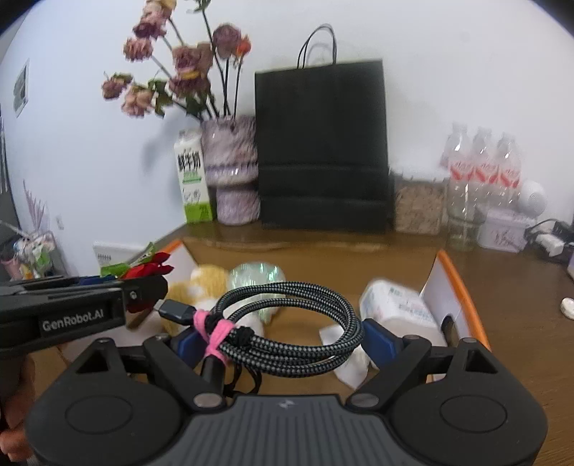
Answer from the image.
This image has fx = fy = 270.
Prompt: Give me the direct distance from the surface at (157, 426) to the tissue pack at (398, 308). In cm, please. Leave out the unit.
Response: 20.5

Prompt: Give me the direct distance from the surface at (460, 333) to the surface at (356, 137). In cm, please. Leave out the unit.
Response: 36.8

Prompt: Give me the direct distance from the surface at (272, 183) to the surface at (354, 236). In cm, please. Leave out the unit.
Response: 19.1

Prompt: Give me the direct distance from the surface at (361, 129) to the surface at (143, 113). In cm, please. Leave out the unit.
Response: 43.3

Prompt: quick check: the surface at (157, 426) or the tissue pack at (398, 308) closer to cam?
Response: surface at (157, 426)

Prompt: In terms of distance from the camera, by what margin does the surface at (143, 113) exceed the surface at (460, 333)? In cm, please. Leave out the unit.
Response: 25.9

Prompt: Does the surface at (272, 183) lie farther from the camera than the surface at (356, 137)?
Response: Yes.

